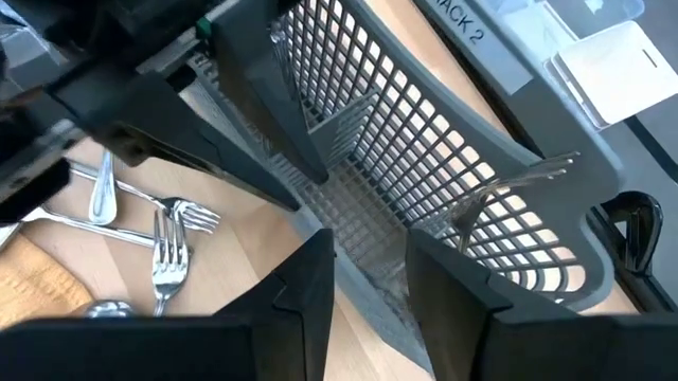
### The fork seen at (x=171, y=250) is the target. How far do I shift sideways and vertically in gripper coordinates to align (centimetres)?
It's 15.0 centimetres left and 9.3 centimetres down in the gripper's frame.

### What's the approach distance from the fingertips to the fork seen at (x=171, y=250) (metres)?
0.152 metres along the approach axis.

